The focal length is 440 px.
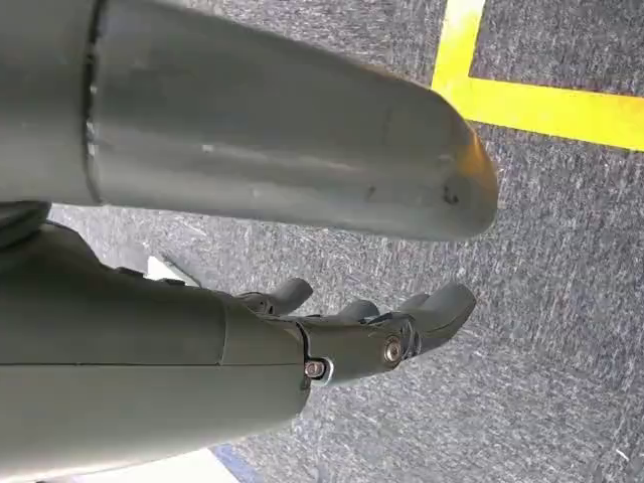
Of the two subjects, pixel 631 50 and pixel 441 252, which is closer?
pixel 631 50

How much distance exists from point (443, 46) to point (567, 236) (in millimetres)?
329

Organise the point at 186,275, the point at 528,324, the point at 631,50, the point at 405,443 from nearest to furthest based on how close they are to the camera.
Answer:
1. the point at 631,50
2. the point at 528,324
3. the point at 405,443
4. the point at 186,275

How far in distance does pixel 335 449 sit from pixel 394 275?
0.421 meters

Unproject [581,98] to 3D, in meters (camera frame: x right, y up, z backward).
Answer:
(0.324, 0.179, -0.519)

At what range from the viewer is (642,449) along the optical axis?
52.1cm

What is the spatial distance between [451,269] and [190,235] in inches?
29.91

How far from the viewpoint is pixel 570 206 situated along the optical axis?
546mm

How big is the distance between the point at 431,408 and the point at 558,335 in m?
0.263

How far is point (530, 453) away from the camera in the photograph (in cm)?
62.3

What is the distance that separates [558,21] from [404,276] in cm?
43.2

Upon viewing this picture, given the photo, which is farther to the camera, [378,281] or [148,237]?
[148,237]

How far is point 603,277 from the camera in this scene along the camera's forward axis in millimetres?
529

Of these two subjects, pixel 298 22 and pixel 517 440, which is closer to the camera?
pixel 517 440

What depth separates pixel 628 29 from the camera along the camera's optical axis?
47.6cm

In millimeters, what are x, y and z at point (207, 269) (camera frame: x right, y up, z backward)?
(-296, -73, -1165)

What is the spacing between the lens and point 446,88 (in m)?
0.645

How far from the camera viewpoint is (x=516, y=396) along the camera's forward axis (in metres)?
0.627

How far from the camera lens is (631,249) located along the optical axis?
502 millimetres

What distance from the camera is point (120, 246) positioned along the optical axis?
4.945 feet

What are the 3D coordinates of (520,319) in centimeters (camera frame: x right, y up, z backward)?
(28.9, -11.3, -61.0)

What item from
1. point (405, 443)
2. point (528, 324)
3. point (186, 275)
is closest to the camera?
point (528, 324)

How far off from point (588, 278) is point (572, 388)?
0.158m
